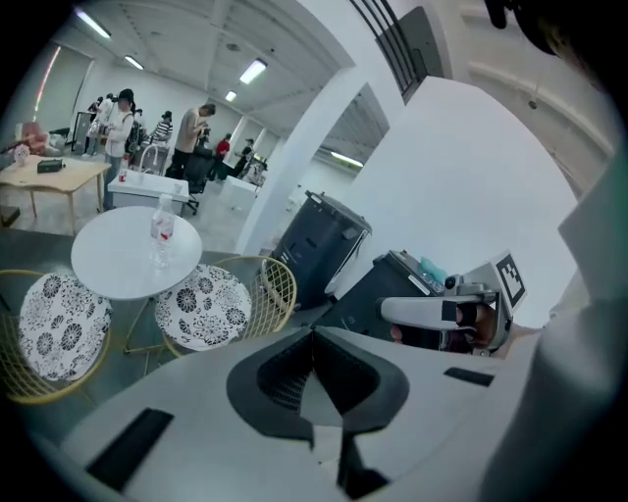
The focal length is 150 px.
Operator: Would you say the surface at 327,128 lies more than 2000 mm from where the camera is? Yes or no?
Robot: No
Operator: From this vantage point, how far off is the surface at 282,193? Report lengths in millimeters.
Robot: 1410 mm
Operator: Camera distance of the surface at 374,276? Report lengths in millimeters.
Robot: 859 mm
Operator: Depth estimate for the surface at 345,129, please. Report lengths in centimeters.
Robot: 289.9 cm
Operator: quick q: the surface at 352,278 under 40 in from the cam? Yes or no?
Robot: No
